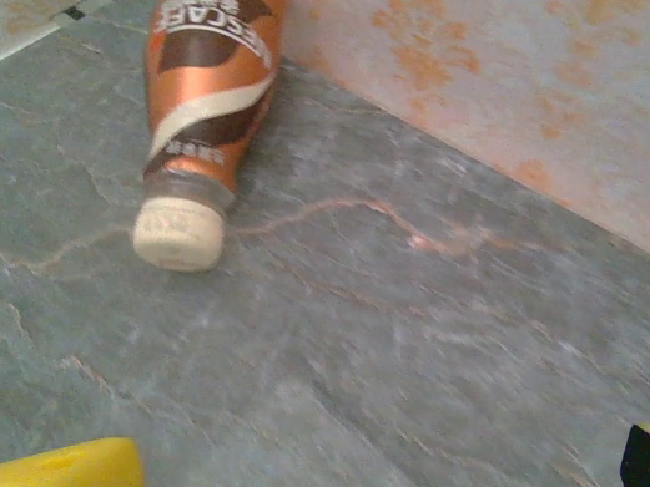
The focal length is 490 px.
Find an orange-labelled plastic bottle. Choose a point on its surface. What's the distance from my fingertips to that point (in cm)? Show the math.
Where the fingertips would meet: pixel (380, 451), depth ≈ 9.4 cm
Orange-labelled plastic bottle: pixel (211, 70), depth ≈ 19.9 cm
Ahead = object depth − fingertip depth = 19.9 − 9.4 = 10.5 cm
Right of the fingertips ≈ -6.8 cm
Down from the fingertips ≈ -11.6 cm
Distance = √(ahead² + right² + down²) = √(10.5² + (-6.8)² + (-11.6)²) = 17.1 cm
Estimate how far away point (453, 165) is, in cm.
23.0
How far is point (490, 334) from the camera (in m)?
0.185
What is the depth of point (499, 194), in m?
0.219
